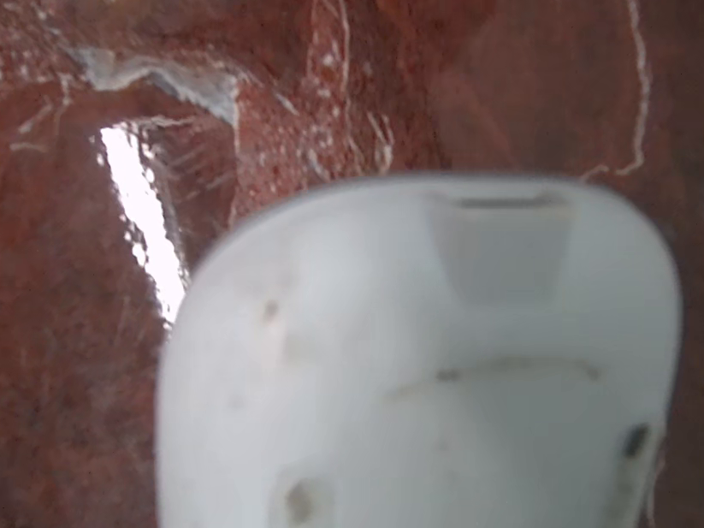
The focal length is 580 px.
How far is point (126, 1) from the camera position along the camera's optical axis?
0.105 m

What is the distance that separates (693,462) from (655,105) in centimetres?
5.7

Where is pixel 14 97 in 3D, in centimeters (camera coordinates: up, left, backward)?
(2.8, 6.0, -10.7)

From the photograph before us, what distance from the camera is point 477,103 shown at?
0.099 metres

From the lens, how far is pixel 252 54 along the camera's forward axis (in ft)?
0.338

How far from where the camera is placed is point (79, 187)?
105mm

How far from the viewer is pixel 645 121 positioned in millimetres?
96

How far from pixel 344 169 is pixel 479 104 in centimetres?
2.6

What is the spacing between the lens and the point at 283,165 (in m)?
0.102

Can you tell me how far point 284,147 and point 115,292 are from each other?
3.8 centimetres

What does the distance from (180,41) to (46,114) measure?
2.7 cm

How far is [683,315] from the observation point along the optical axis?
9.5cm

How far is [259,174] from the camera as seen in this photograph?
103 mm

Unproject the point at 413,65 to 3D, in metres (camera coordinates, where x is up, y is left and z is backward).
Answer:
(0.032, -0.011, -0.100)

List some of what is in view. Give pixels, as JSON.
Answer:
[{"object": "blurred white mouse", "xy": [422, 431]}]
